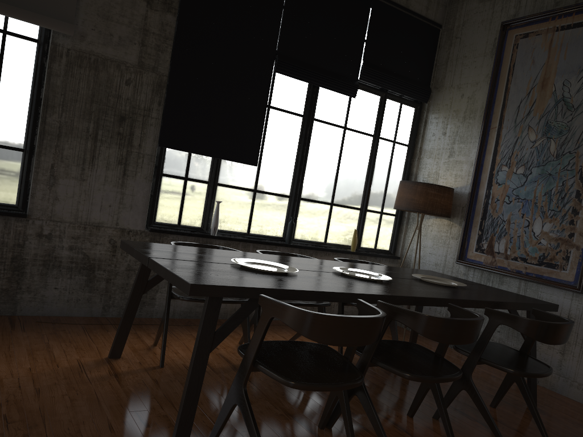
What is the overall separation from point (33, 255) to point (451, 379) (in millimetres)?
3981

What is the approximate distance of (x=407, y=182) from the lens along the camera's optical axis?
6518 mm

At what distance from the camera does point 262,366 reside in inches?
113

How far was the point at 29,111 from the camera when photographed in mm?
4809

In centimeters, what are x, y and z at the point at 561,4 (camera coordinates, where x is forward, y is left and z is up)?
(582, -312, 266)

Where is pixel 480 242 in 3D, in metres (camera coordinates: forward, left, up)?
(6.33, -2.37, -0.10)

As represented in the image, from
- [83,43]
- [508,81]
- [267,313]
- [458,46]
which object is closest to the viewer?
[267,313]

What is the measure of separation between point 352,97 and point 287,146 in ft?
3.75

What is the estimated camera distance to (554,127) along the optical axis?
5675 millimetres

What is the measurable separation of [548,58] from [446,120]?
1545mm

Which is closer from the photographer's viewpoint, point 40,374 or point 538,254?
point 40,374

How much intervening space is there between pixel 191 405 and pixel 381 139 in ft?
16.9

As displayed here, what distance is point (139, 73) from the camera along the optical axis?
5193mm

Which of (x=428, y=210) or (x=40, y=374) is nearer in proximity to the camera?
(x=40, y=374)

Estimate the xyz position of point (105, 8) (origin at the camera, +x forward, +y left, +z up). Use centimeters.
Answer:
(494, 182, 221)

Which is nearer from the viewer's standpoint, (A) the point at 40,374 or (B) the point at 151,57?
(A) the point at 40,374

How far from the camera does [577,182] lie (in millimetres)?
5395

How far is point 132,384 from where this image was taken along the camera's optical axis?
12.3ft

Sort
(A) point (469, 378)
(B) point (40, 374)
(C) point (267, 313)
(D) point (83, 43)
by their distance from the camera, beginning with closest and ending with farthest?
(C) point (267, 313), (B) point (40, 374), (A) point (469, 378), (D) point (83, 43)

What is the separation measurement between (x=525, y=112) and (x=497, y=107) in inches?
16.2

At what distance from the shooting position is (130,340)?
4750 millimetres

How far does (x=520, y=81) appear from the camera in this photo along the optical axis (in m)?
6.09

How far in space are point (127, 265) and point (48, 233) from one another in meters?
0.86
